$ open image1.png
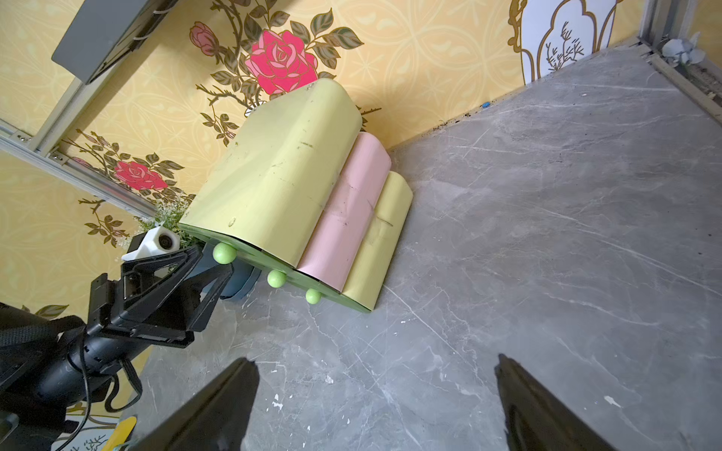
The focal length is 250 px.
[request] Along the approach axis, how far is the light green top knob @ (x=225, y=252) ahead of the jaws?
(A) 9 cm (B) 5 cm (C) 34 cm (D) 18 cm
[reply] D
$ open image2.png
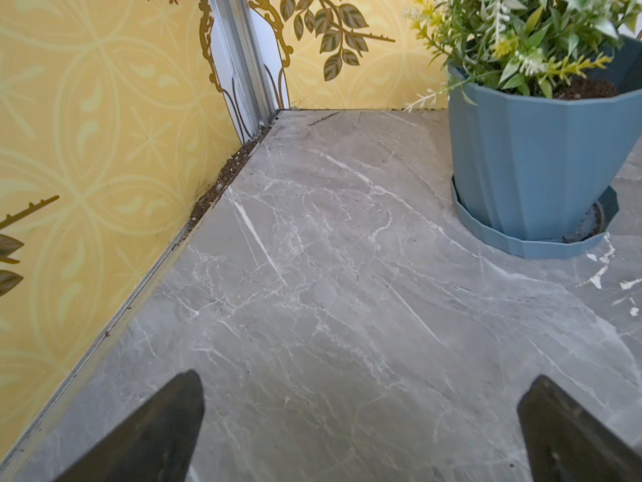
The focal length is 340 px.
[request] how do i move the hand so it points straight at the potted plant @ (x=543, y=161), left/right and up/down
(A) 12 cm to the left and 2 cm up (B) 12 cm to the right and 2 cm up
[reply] B
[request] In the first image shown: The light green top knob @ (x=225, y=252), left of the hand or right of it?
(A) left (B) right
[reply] A
